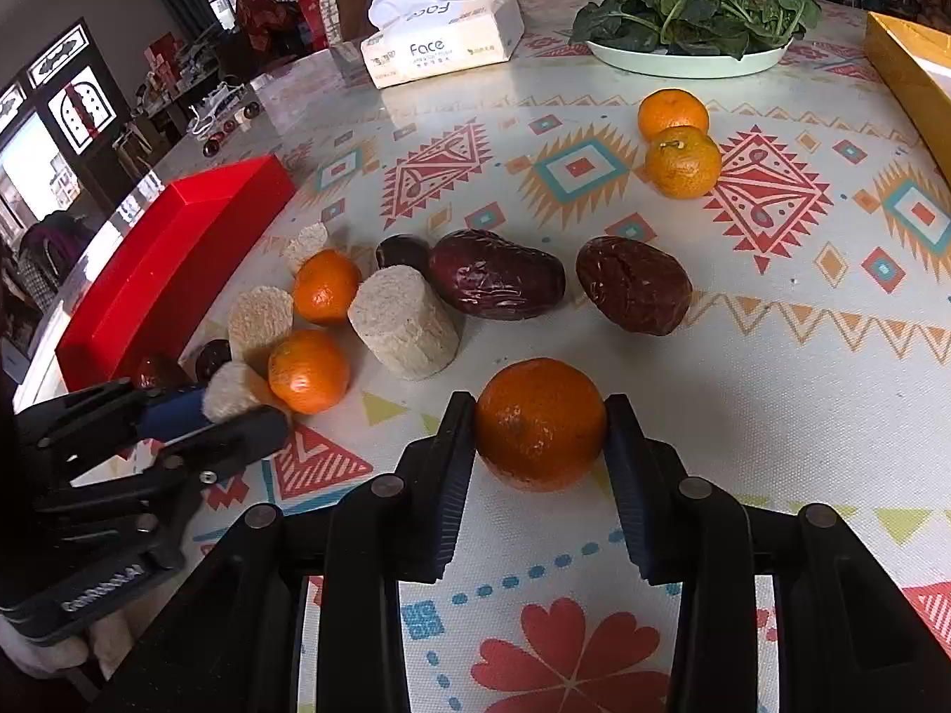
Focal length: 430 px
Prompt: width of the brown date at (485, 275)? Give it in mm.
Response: ~29 mm.

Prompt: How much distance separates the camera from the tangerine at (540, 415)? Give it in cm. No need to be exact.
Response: ~10 cm.

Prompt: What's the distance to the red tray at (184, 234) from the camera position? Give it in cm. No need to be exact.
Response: ~31 cm.

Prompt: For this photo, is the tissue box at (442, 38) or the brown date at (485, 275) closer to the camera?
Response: The brown date.

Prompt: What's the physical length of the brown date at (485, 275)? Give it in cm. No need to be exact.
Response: ~5 cm.

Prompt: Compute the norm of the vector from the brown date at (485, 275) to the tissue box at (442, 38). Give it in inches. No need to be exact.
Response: ~11 in.

